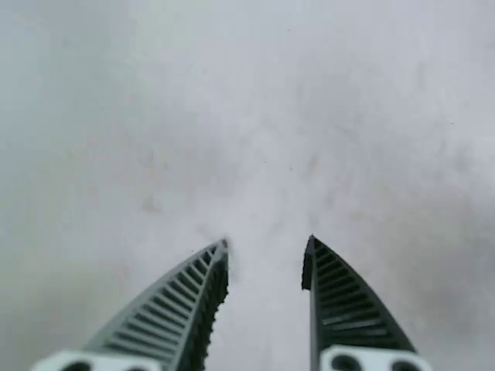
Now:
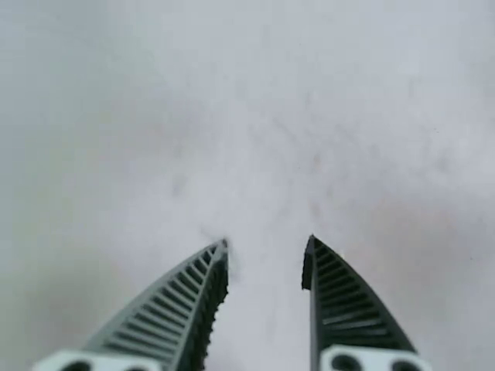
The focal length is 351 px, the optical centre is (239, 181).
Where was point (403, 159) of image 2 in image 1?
[419, 161]
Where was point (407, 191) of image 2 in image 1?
[425, 198]
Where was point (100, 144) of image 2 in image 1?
[59, 152]
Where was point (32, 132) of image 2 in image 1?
out of view
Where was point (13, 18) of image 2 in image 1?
out of view
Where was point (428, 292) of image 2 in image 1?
[455, 319]
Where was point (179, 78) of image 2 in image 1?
[150, 72]
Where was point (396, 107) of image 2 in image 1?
[408, 100]
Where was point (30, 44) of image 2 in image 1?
out of view
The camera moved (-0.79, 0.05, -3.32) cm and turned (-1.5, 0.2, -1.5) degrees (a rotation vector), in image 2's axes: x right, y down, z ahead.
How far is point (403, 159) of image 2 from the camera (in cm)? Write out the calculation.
Same point in image 1: (419, 161)
Lens distortion: small
Corrected for the turn = (419, 161) rotated by (1.5, -0.2, 1.5) degrees = (418, 157)
Disparity in x = 418 − 403 = 15 px
Pixels from centre = 418 − 239 = 179 px
Depth = (focal length × move right − pixels from centre × move ahead) ÷ disparity = (351 × (-0.79) − 179 × (-3.32)) ÷ 15 = (-277.29 − (-594.28)) ÷ 15 = 316.99 ÷ 15 = 21.1 cm
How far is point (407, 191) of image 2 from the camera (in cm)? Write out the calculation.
Same point in image 1: (425, 198)
Lens distortion: small
Corrected for the turn = (425, 198) rotated by (1.5, -0.2, 1.5) degrees = (423, 194)
Disparity in x = 423 − 407 = 16 px
Pixels from centre = 423 − 239 = 184 px
Depth = (focal length × move right − pixels from centre × move ahead) ÷ disparity = (351 × (-0.79) − 184 × (-3.32)) ÷ 16 = (-277.29 − (-610.88)) ÷ 16 = 333.59 ÷ 16 = 20.8 cm
